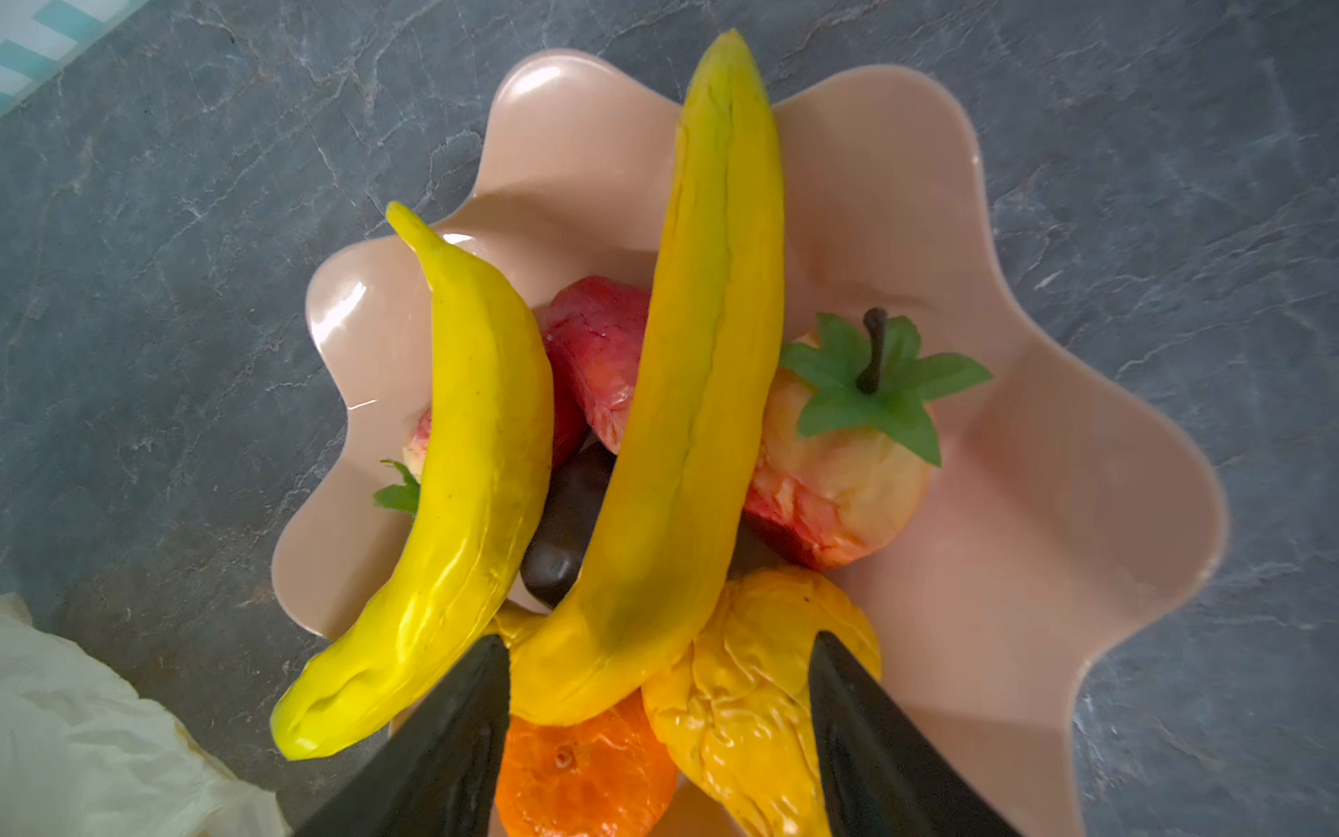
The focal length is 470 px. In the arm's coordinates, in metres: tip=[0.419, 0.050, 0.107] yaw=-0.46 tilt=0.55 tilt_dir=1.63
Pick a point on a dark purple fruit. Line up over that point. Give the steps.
Dark purple fruit: at (565, 529)
Going straight down, the gripper lands at: (682, 635)
Offset right in the image ≈ -0.044 m
Offset up in the image ≈ 0.015 m
Image right, in the arm's axes = (cos(yaw), sin(yaw)) = (cos(-0.46), sin(-0.46)) = (0.896, -0.444)
Image up, in the arm's axes = (-sin(yaw), cos(yaw)) = (0.444, 0.896)
Move = offset right * image right + offset up * image up = -0.044 * (0.896, -0.444) + 0.015 * (0.444, 0.896) = (-0.033, 0.033) m
New position = tip + move = (0.419, 0.050) + (-0.033, 0.033) = (0.386, 0.083) m
Distance to move = sqrt((-0.033)^2 + 0.033^2) = 0.047 m
Lined up before the move (within 0.02 m)? 0.047 >= 0.02, so no
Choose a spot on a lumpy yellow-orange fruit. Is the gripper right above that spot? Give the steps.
Lumpy yellow-orange fruit: at (754, 689)
Going straight down, the gripper lands at: (682, 635)
Offset right in the image ≈ 0.016 m
Offset up in the image ≈ -0.013 m
Image right, in the arm's axes = (cos(yaw), sin(yaw)) = (cos(-0.46), sin(-0.46)) = (0.896, -0.444)
Image up, in the arm's axes = (-sin(yaw), cos(yaw)) = (0.444, 0.896)
Move = offset right * image right + offset up * image up = 0.016 * (0.896, -0.444) + (-0.013) * (0.444, 0.896) = (0.009, -0.019) m
New position = tip + move = (0.419, 0.050) + (0.009, -0.019) = (0.428, 0.031) m
Distance to move = sqrt(0.009^2 + (-0.019)^2) = 0.021 m
Lined up (within 0.02 m)? 0.021 >= 0.02, so no
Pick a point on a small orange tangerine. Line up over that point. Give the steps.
Small orange tangerine: at (579, 768)
Going straight down, the gripper lands at: (682, 635)
Offset right in the image ≈ -0.035 m
Offset up in the image ≈ -0.049 m
Image right, in the arm's axes = (cos(yaw), sin(yaw)) = (cos(-0.46), sin(-0.46)) = (0.896, -0.444)
Image up, in the arm's axes = (-sin(yaw), cos(yaw)) = (0.444, 0.896)
Move = offset right * image right + offset up * image up = -0.035 * (0.896, -0.444) + (-0.049) * (0.444, 0.896) = (-0.053, -0.028) m
New position = tip + move = (0.419, 0.050) + (-0.053, -0.028) = (0.366, 0.022) m
Distance to move = sqrt((-0.053)^2 + (-0.028)^2) = 0.060 m
Lined up before the move (within 0.02 m)? 0.060 >= 0.02, so no
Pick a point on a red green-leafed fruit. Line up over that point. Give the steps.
Red green-leafed fruit: at (841, 471)
Going straight down, the gripper lands at: (682, 635)
Offset right in the image ≈ 0.035 m
Offset up in the image ≈ 0.037 m
Image right, in the arm's axes = (cos(yaw), sin(yaw)) = (cos(-0.46), sin(-0.46)) = (0.896, -0.444)
Image up, in the arm's axes = (-sin(yaw), cos(yaw)) = (0.444, 0.896)
Move = offset right * image right + offset up * image up = 0.035 * (0.896, -0.444) + 0.037 * (0.444, 0.896) = (0.048, 0.018) m
New position = tip + move = (0.419, 0.050) + (0.048, 0.018) = (0.467, 0.068) m
Distance to move = sqrt(0.048^2 + 0.018^2) = 0.051 m
Lined up before the move (within 0.02 m)? 0.051 >= 0.02, so no
